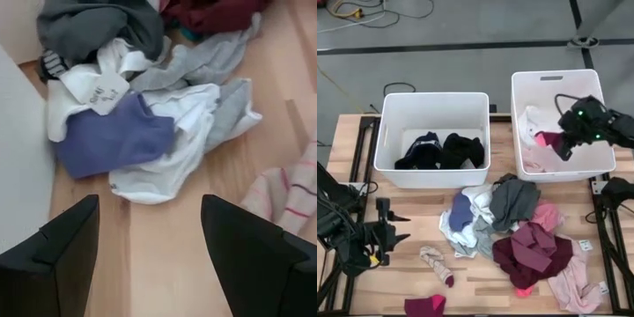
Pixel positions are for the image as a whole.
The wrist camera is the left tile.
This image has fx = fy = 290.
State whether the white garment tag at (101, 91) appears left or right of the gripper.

left

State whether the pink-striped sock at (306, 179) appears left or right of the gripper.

right

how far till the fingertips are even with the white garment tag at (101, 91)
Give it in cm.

~24.3 centimetres

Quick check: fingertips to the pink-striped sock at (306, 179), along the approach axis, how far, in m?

~0.122 metres

